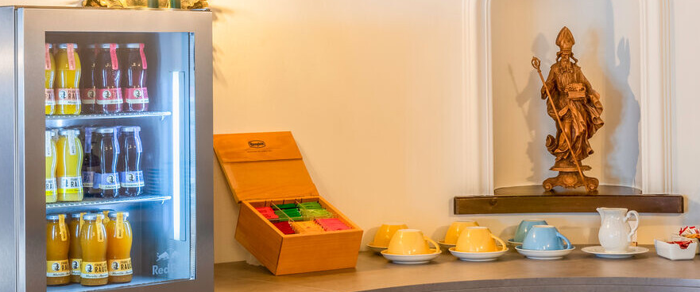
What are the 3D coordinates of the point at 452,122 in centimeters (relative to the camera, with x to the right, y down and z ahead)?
(34, -8, 382)

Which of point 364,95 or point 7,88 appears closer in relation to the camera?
point 7,88

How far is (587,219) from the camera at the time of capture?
3793 millimetres

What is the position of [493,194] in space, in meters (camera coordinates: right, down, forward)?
(0.48, 0.16, 3.85)

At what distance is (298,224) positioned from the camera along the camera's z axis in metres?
3.38

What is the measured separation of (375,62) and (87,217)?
1249 mm

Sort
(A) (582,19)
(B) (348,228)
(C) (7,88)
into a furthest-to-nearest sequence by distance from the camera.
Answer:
(A) (582,19), (B) (348,228), (C) (7,88)

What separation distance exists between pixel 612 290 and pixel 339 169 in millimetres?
983

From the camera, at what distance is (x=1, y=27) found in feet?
8.77

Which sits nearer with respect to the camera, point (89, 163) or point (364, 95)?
point (89, 163)

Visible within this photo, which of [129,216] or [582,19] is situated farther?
[582,19]

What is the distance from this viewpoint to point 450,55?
12.5 ft

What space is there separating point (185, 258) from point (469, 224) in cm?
114

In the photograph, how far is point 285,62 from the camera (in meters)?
3.64

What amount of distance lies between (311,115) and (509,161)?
815 mm

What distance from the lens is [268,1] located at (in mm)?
3600

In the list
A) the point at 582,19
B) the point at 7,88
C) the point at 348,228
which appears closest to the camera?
the point at 7,88

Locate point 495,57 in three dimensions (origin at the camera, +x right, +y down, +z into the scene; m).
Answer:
(0.51, -0.31, 4.02)

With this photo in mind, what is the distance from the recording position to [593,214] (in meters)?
3.79

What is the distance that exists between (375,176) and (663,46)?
1.04 metres

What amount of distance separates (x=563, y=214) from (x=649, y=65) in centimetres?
57

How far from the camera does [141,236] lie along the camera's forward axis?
2.95m

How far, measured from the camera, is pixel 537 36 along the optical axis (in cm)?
406
